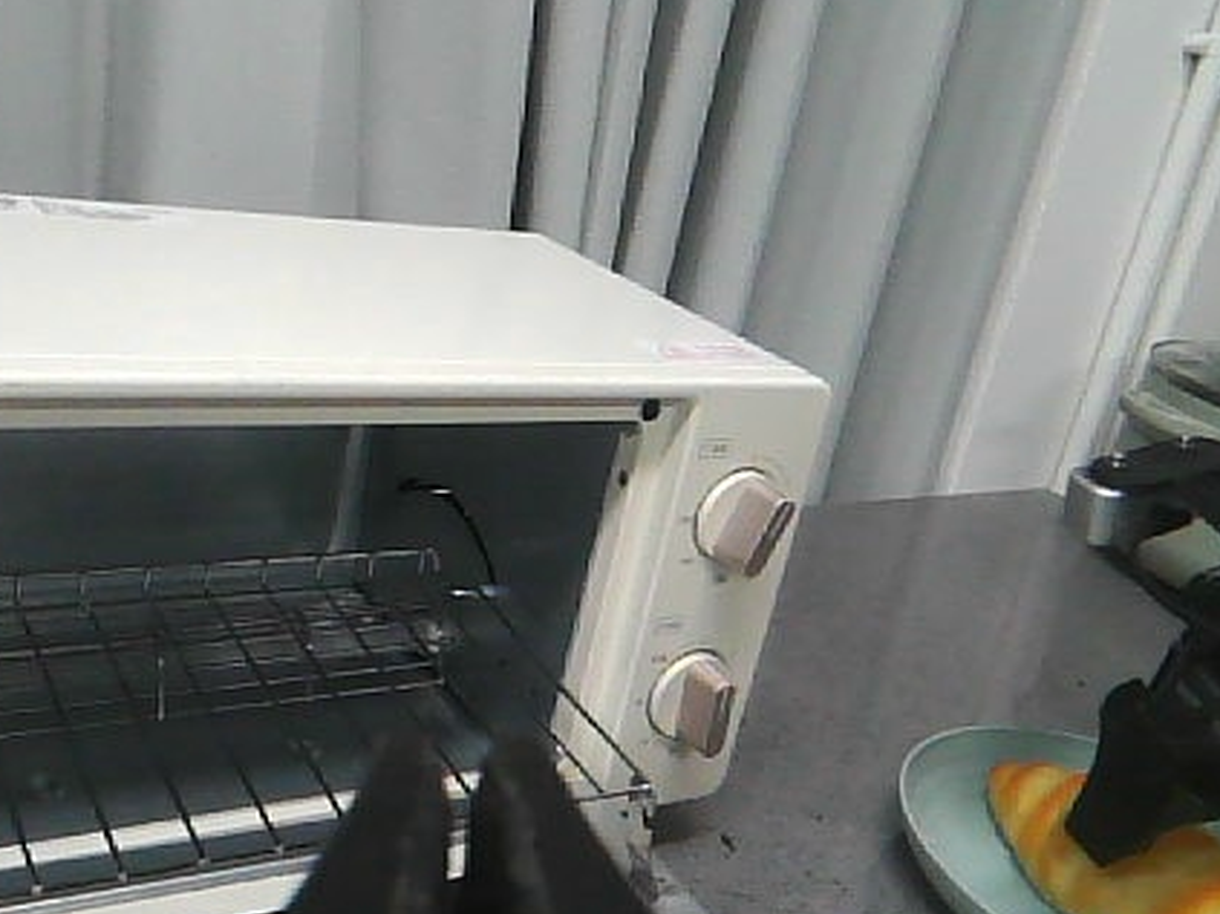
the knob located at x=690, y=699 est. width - 29 mm
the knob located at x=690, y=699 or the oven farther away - the oven
